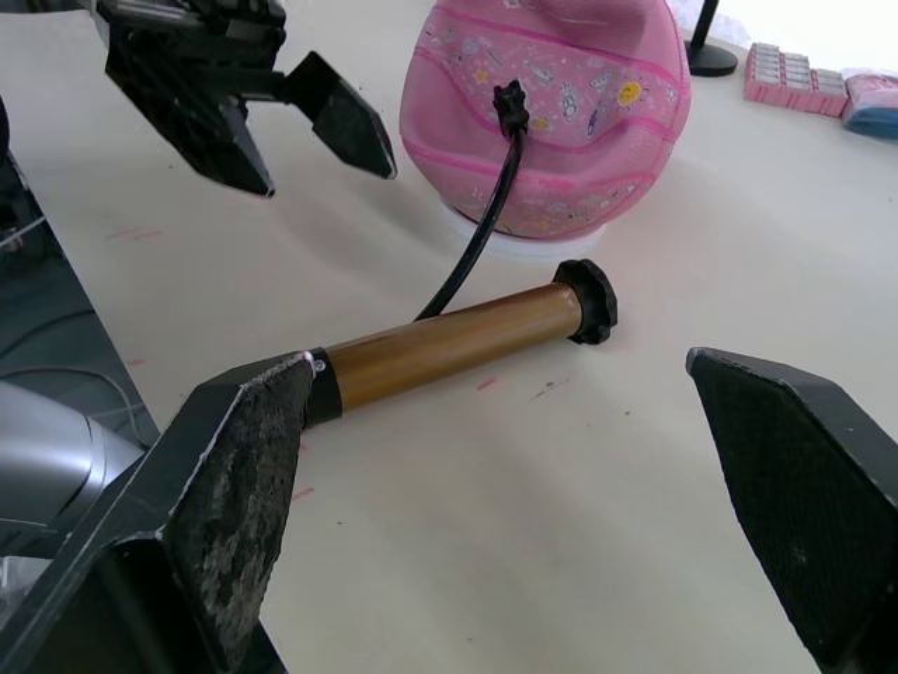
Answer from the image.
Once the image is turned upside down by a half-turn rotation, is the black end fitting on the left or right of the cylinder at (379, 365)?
left
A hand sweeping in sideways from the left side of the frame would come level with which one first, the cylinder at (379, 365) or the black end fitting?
the cylinder
